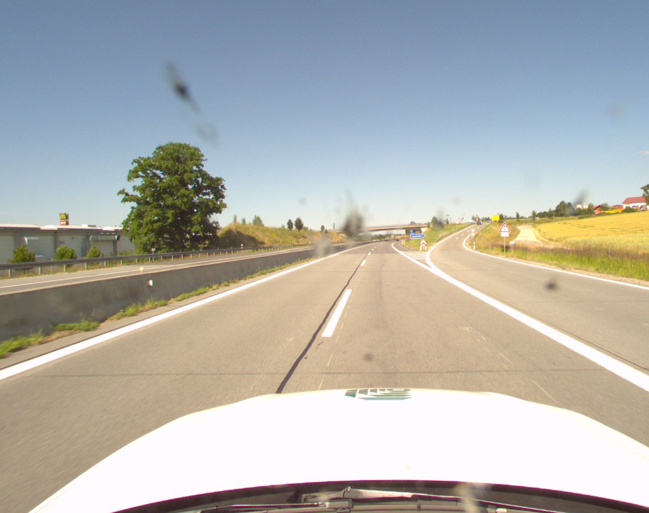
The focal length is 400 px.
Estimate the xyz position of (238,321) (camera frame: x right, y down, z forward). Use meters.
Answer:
(-1.56, 1.20, 7.82)

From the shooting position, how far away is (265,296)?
11315 mm

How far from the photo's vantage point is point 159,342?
6.51 meters

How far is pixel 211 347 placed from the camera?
6047mm

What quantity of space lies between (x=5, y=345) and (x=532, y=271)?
17.5m

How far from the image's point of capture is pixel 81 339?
271 inches

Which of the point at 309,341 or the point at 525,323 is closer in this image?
the point at 309,341

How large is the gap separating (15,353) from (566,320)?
28.8 ft

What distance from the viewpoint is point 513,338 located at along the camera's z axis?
5.83 metres

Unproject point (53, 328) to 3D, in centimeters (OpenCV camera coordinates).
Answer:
(-448, 118, 740)

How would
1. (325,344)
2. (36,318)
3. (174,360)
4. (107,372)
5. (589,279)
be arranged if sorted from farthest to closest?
(589,279)
(36,318)
(325,344)
(174,360)
(107,372)

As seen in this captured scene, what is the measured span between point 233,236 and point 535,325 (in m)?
78.1

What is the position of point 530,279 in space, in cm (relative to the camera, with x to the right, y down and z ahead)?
(751, 83, 1380)

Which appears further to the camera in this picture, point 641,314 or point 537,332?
point 641,314

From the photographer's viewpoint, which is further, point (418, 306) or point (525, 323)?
point (418, 306)

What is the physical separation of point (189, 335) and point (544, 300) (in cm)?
781

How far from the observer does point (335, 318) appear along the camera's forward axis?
7889 mm

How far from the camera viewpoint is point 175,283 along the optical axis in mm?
11868

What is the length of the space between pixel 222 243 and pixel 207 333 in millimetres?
75620

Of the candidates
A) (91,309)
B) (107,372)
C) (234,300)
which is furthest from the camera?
(234,300)

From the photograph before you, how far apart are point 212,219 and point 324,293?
6502 cm

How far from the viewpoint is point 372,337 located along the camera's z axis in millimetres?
6196

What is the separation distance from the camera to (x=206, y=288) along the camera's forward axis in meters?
13.1
